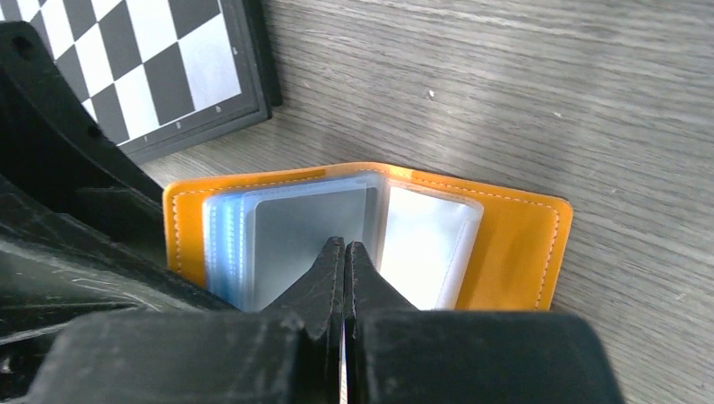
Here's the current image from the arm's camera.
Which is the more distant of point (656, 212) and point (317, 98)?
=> Point (317, 98).
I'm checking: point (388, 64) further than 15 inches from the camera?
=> Nope.
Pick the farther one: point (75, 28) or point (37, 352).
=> Point (75, 28).
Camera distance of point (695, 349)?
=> 4.6 inches.
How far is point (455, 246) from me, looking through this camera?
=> 5.8 inches.
